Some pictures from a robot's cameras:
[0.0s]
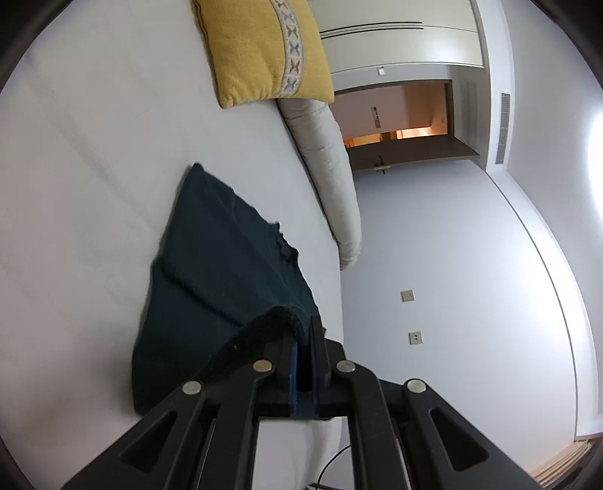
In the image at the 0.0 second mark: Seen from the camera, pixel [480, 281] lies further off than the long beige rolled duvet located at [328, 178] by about 544 mm.
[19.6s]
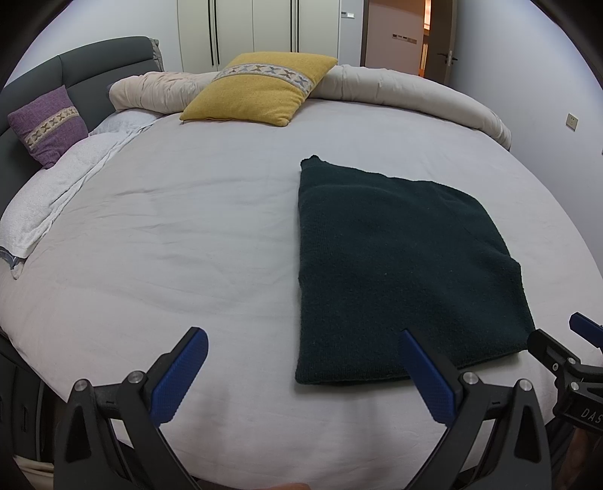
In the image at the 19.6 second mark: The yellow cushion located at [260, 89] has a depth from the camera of 508 mm.
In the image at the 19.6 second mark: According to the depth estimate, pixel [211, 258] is 235 mm from the camera.
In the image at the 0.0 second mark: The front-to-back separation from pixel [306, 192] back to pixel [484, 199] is 914 mm.
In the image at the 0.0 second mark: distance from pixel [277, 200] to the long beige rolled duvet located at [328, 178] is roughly 373 mm
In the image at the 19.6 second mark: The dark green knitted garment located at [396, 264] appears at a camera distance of 180 mm.
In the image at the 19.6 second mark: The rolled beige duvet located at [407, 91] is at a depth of 612 mm.
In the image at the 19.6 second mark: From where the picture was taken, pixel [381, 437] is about 123 mm away.
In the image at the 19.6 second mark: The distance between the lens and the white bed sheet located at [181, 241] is 253 mm.
